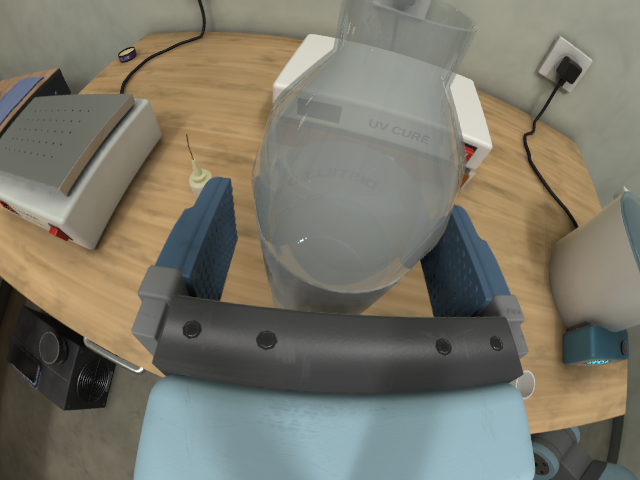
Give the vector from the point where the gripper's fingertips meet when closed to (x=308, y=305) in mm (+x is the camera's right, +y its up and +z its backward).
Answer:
(-13, -38, 2)

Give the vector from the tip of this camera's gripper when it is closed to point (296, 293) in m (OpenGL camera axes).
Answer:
(-0.018, -0.031, 0.010)

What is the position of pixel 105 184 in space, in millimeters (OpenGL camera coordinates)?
(-193, 50, -204)

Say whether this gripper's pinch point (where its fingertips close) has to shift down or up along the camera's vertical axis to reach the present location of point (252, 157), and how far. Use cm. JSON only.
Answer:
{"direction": "up", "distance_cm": 7.5}

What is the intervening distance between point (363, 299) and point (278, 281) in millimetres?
39

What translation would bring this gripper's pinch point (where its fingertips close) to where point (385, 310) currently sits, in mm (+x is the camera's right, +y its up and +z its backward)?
(45, -65, -91)

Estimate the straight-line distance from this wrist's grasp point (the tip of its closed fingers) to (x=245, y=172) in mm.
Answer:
169

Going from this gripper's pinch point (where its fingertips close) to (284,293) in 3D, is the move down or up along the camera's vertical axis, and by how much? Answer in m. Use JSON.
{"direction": "down", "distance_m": 0.034}

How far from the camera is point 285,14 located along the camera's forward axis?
1.228ft

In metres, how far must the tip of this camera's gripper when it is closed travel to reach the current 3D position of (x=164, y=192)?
0.20

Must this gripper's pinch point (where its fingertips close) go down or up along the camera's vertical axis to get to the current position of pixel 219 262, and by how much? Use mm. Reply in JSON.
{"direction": "down", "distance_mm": 17}

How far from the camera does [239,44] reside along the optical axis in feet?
1.27

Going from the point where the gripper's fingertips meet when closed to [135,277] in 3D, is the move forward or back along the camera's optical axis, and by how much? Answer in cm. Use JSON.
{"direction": "forward", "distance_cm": 7.8}

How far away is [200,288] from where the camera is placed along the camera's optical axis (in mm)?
87

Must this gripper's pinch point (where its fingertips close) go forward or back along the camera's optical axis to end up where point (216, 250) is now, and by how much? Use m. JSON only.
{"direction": "back", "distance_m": 0.028}

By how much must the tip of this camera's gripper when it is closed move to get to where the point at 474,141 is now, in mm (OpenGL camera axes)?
(132, 81, -92)

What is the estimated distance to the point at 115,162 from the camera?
0.21 metres

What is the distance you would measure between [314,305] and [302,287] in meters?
0.02

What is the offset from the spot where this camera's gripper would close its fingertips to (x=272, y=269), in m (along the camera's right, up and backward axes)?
(-0.028, -0.021, 0.010)
